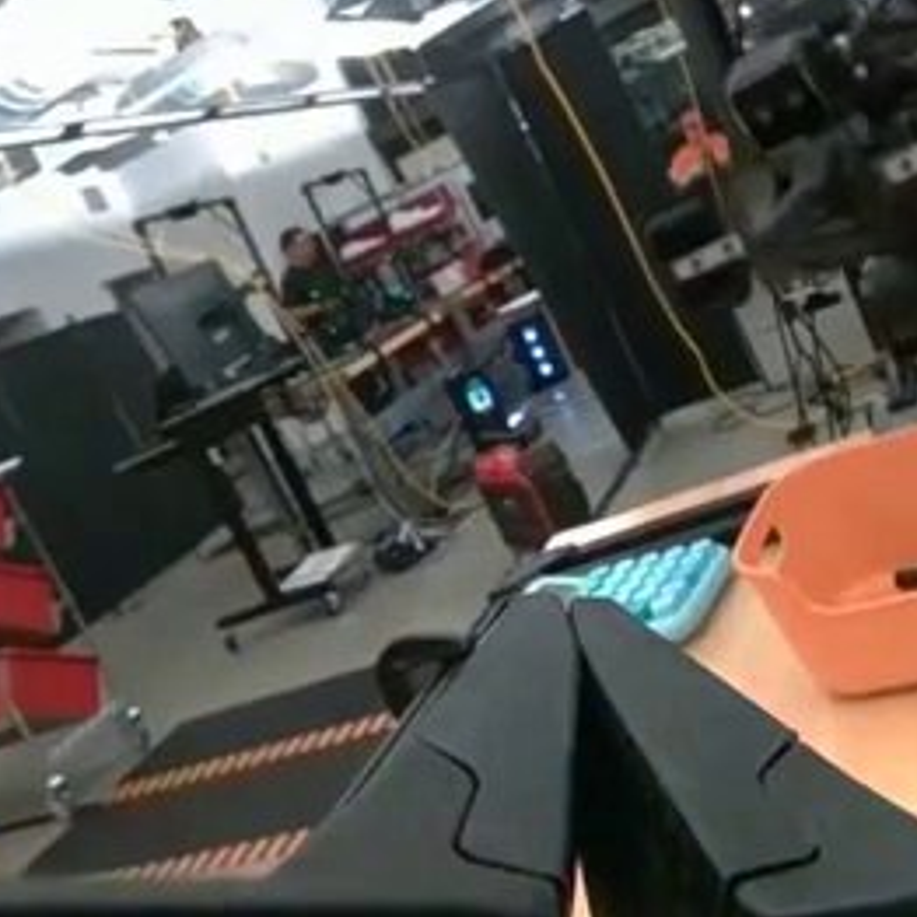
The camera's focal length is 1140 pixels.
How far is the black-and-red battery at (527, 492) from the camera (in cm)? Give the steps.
Actual size ≈ 28.2 cm
Endpoints: (492, 510), (571, 471)
Size in pixels = sqrt((571 - 492)^2 + (510 - 471)^2) = 88 px
Distance = focal length * actual size / size in pixels = 1140 * 28.2 / 88 = 365.3 cm
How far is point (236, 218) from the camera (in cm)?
469.7
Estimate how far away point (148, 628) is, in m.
5.47
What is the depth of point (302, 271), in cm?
470.6
